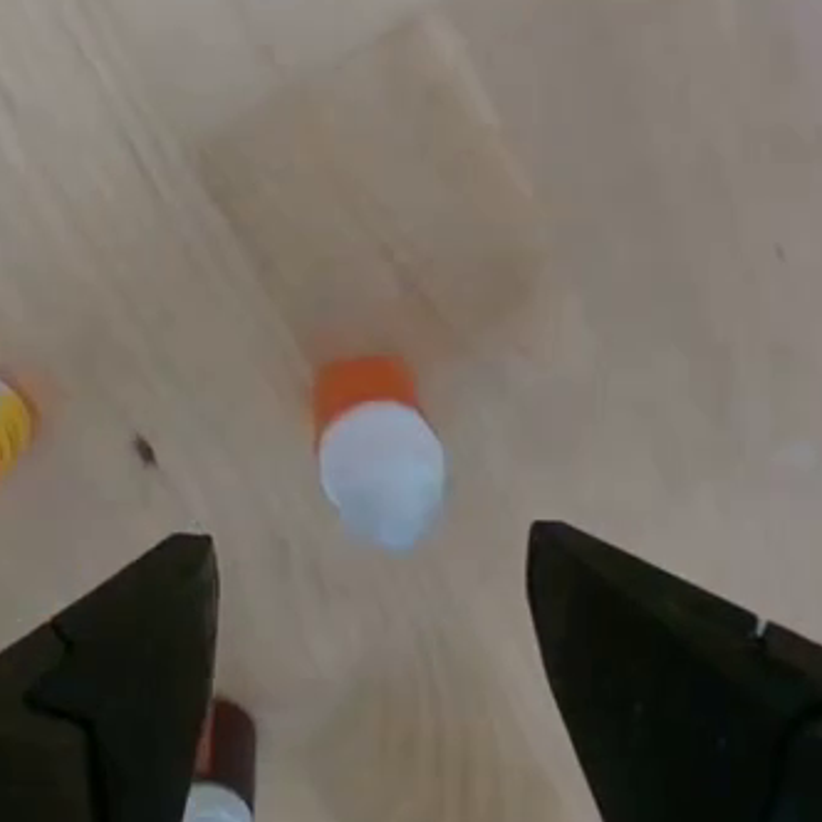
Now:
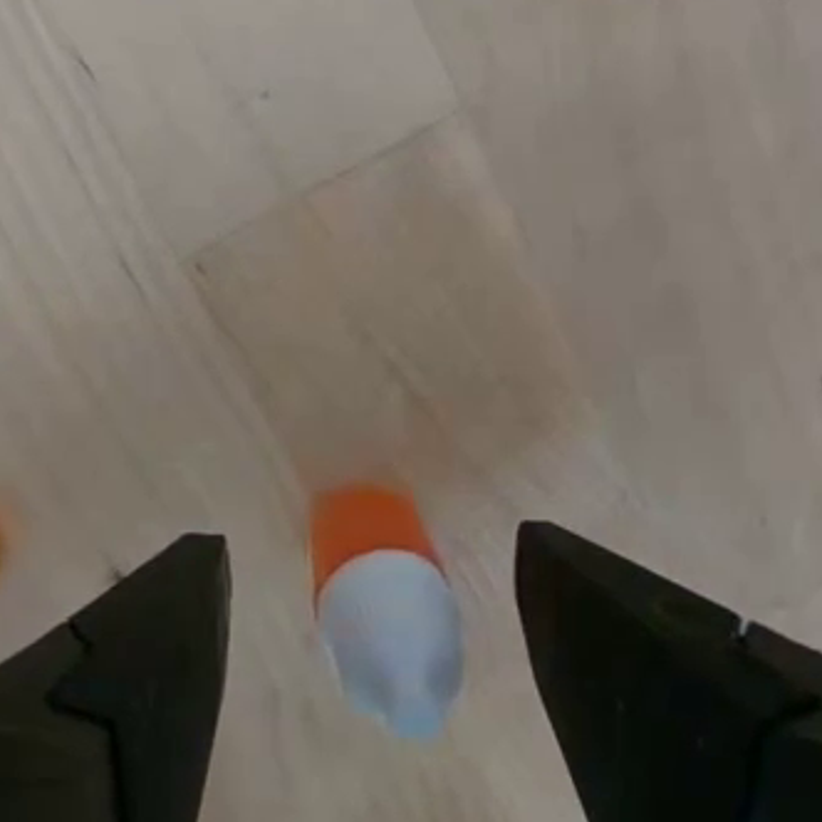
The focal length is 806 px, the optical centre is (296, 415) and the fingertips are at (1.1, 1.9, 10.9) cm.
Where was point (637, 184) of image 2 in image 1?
[608, 70]
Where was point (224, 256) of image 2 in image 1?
[226, 144]
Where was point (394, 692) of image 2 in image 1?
[383, 513]
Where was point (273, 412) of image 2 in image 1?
[274, 287]
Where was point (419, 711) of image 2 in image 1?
[404, 529]
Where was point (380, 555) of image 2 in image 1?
[373, 407]
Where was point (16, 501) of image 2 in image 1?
[46, 375]
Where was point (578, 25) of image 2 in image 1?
out of view
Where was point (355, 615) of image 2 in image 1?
[350, 453]
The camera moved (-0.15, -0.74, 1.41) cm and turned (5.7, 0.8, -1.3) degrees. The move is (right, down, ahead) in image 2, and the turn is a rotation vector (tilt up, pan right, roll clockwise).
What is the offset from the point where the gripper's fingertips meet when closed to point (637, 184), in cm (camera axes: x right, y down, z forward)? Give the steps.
Same point in image 1: (608, 70)
Lens distortion: small
Corrected for the turn = (608, 70) rotated by (-5.7, -0.8, 1.3) degrees = (591, 169)
Parallax in x = 591 - 637 = -46 px
Pixels from centre = 591 - 296 = 295 px
Depth = (focal length × move right - pixels from centre × move ahead) / parallax = (806 × (-0.15) - 295 × 1.41) / (-46) = (-120.9 - 415.95) / (-46) = -536.85 / (-46) = 11.7 cm
Right of the camera = (x - centre x) × depth / focal length = (637 - 296) × 11.7 / 806 = 5.0 cm
Down from the camera = (y - centre y) × depth / focal length = (184 - 415) × 11.7 / 806 = -3.4 cm
Offset = (right, down, depth) - fingertips = (5.0, -3.4, 11.7) - (1.1, 1.9, 10.9) = (3.9, -5.3, 0.8) cm
Would closing now pinch that exact spot? no
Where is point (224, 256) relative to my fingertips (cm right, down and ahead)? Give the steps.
Same point in image 1: (226, 144)
Lens distortion: small
Corrected for the turn = (226, 144) rotated by (-5.7, -0.8, 1.3) degrees = (222, 229)
Parallax in y = 229 - 256 = -27 px
Pixels from centre = 229 - 415 = -186 px
Depth = (focal length × move down - pixels from centre × move ahead) / parallax = (806 × (-0.74) - (-186) × 1.41) / (-27) = (-596.44 - (-262.26)) / (-27) = -334.18 / (-27) = 12.4 cm
Right of the camera = (x - centre x) × depth / focal length = (224 - 296) × 12.4 / 806 = -1.1 cm
Down from the camera = (y - centre y) × depth / focal length = (256 - 415) × 12.4 / 806 = -2.4 cm
Offset = (right, down, depth) - fingertips = (-1.1, -2.4, 12.4) - (1.1, 1.9, 10.9) = (-2.2, -4.3, 1.5) cm
Would closing now pinch that exact spot? no
